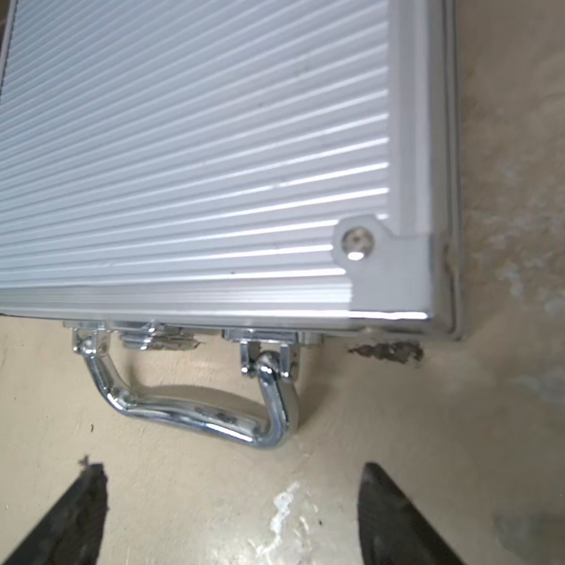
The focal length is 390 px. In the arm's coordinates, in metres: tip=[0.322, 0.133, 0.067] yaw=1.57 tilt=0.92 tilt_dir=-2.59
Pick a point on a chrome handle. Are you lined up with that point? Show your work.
Chrome handle: pixel (259, 432)
Going straight down, the gripper lands at: (321, 460)
Error right in the image ~ -0.025 m
Error up in the image ~ 0.007 m
Image right, in the arm's axes = (cos(yaw), sin(yaw)) = (cos(1.57), sin(1.57)) = (0.001, 1.000)
Image up, in the arm's axes = (-sin(yaw), cos(yaw)) = (-1.000, 0.001)
Move = error right * image right + error up * image up = -0.025 * (0.001, 1.000) + 0.007 * (-1.000, 0.001) = (-0.007, -0.025) m
Goal = tip + move = (0.322, 0.133) + (-0.007, -0.025) = (0.315, 0.108) m
Length of the move = sqrt((-0.007)**2 + (-0.025)**2) = 0.026 m
Lined up (within 0.02 m)? 0.026 >= 0.02, so no
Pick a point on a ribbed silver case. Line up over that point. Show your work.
Ribbed silver case: pixel (224, 106)
Going straight down, the gripper lands at: (321, 460)
Error right in the image ~ 0.001 m
Error up in the image ~ 0.098 m
Image right, in the arm's axes = (cos(yaw), sin(yaw)) = (cos(1.57), sin(1.57)) = (0.001, 1.000)
Image up, in the arm's axes = (-sin(yaw), cos(yaw)) = (-1.000, 0.001)
Move = error right * image right + error up * image up = 0.001 * (0.001, 1.000) + 0.098 * (-1.000, 0.001) = (-0.098, 0.001) m
Goal = tip + move = (0.322, 0.133) + (-0.098, 0.001) = (0.224, 0.134) m
Length of the move = sqrt((-0.098)**2 + 0.001**2) = 0.098 m
Lined up before the move (within 0.02 m)? 0.098 >= 0.02, so no
